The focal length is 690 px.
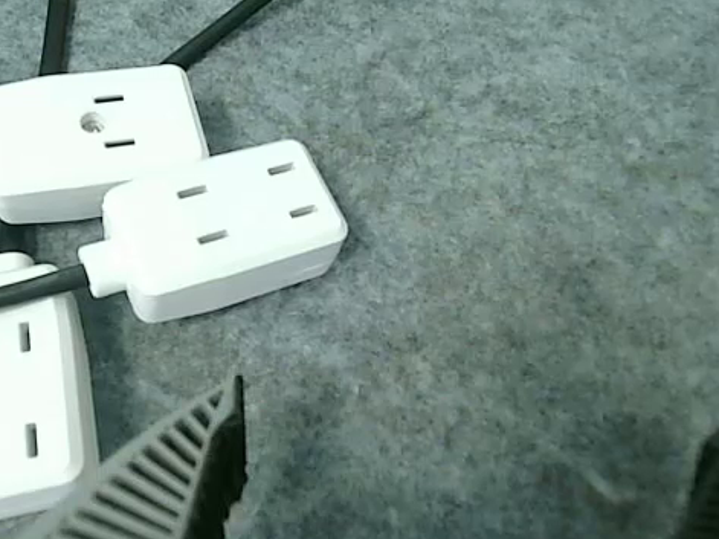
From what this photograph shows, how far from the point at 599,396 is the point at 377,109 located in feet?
0.312

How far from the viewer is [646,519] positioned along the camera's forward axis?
0.524ft

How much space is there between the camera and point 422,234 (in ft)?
0.593

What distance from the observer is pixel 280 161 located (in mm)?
161

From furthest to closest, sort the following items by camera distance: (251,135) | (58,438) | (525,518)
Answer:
(251,135) → (525,518) → (58,438)

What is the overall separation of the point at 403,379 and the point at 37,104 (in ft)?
0.347

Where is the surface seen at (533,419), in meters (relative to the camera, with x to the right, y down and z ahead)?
(0.041, 0.035, 0.166)

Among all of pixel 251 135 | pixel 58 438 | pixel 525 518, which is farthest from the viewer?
pixel 251 135

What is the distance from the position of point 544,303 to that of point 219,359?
0.083 meters

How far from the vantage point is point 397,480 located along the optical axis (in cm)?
15.6

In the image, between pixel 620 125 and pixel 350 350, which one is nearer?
pixel 350 350

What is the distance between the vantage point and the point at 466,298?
175 mm

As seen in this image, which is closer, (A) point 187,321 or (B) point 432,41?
(A) point 187,321

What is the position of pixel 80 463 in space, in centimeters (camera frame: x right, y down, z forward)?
(-5.4, 3.8, 13.0)

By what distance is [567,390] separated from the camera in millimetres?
169

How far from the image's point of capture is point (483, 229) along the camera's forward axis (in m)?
0.184

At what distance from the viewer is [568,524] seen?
0.515 ft

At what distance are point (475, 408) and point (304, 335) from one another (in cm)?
4.4

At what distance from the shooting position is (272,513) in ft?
0.489

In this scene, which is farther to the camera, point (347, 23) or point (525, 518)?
point (347, 23)

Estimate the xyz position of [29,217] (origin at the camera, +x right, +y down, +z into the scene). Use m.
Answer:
(-0.077, -0.012, 0.157)

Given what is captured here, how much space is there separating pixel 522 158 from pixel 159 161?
9.9cm

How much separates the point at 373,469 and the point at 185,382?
4.8 cm
